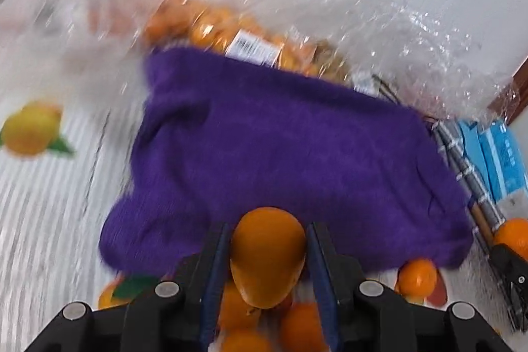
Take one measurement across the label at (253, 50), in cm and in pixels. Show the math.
True span: about 5.7 cm
Edges: (232, 41), (275, 61)
Span in pixels = sqrt((275 - 232)^2 + (61 - 41)^2) = 47 px
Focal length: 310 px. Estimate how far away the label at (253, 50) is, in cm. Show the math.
Depth = focal length * true span / span in pixels = 310 * 5.7 / 47 = 37.6 cm
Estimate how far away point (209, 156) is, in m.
0.261
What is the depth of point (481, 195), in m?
0.333
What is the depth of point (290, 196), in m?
0.271
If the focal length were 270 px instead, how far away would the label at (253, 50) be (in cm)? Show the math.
Depth = focal length * true span / span in pixels = 270 * 5.7 / 47 = 32.7 cm
